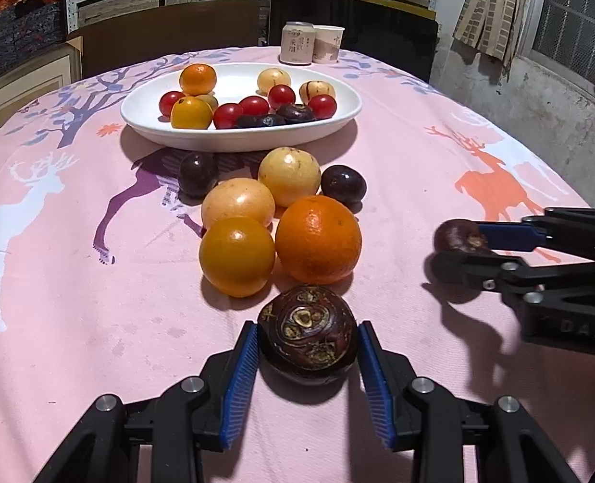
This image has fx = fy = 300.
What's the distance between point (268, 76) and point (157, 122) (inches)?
5.8
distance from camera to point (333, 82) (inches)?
13.3
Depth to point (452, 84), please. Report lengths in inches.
55.7
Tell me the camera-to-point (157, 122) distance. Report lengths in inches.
10.5
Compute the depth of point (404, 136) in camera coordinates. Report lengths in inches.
12.1
